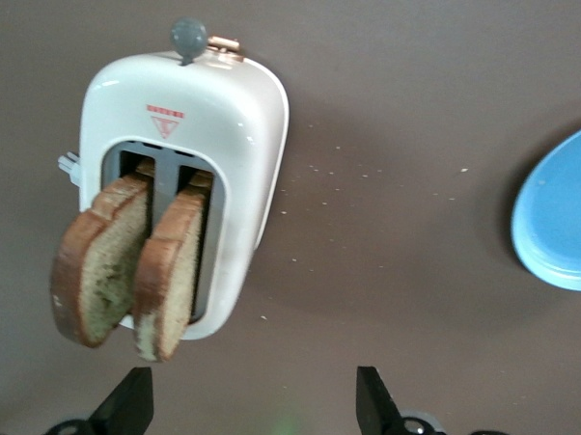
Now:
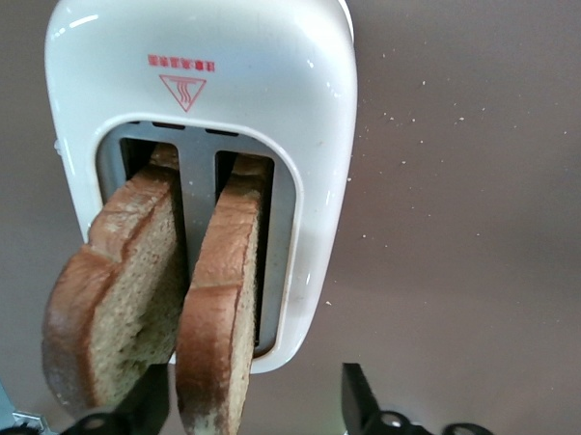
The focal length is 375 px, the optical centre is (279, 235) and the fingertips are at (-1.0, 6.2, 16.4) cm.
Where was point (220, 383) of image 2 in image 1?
[159, 291]
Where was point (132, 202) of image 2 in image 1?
[122, 189]
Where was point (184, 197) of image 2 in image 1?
[155, 193]
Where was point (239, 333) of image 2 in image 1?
[178, 274]
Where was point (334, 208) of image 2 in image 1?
[250, 209]
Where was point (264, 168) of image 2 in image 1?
[210, 181]
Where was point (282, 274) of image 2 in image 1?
[213, 253]
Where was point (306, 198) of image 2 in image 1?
[232, 200]
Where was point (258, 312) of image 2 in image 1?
[195, 285]
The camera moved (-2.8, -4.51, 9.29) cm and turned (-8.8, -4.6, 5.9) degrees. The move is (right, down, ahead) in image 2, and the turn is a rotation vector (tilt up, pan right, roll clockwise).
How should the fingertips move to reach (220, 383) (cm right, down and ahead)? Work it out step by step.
Match in image 1: (159, 291)
Lens distortion: small
With the camera's turn undone = (159, 291) rotated by (8.8, 4.6, -5.9) degrees = (196, 243)
Parallax in y = 243 − 383 = -140 px
Pixels from centre = 243 − 235 = 8 px
Depth = (focal length × move down − pixels from centre × move ahead) / parallax = (375 × (-4.51) − 8 × 9.29) / (-140) = (-1691.25 − 74.32) / (-140) = -1765.57 / (-140) = 12.6 cm
Right of the camera = (x − centre x) × depth / focal length = (220 − 279) × 12.6 / 375 = -2.0 cm
Down from the camera = (y − centre y) × depth / focal length = (383 − 235) × 12.6 / 375 = 5.0 cm
Offset = (right, down, depth) − fingertips = (-2.0, 5.0, 12.6) − (-1.0, 6.2, 16.4) = (-1.0, -1.2, -3.8) cm
Is that point where the fingertips would close? maybe
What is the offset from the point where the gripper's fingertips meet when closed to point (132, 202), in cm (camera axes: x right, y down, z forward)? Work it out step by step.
Match in image 1: (122, 189)
Lens distortion: small
With the camera's turn undone = (122, 189) rotated by (8.8, 4.6, -5.9) degrees = (146, 146)
Parallax in y = 146 − 202 = -56 px
Pixels from centre = 146 − 235 = -89 px
Depth = (focal length × move down − pixels from centre × move ahead) / parallax = (375 × (-4.51) − (-89) × 9.29) / (-56) = (-1691.25 − (-826.81)) / (-56) = -864.44 / (-56) = 15.4 cm
Right of the camera = (x − centre x) × depth / focal length = (132 − 279) × 15.4 / 375 = -6.0 cm
Down from the camera = (y − centre y) × depth / focal length = (202 − 235) × 15.4 / 375 = -1.4 cm
Offset = (right, down, depth) − fingertips = (-6.0, -1.4, 15.4) − (-1.0, 6.2, 16.4) = (-5.0, -7.6, -1.0) cm
Is that point where the fingertips would close? no
